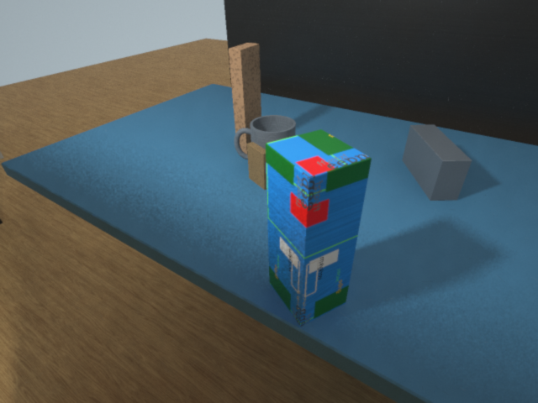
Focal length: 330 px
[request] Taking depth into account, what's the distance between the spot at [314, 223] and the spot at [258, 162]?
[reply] 29.4 cm
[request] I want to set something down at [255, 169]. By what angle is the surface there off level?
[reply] 90 deg
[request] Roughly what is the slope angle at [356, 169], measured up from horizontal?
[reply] 90 deg
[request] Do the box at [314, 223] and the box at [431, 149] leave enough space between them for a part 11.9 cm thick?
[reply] yes
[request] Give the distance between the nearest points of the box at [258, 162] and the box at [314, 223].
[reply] 18.6 cm
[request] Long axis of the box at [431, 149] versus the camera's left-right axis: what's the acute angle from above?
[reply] 90 deg
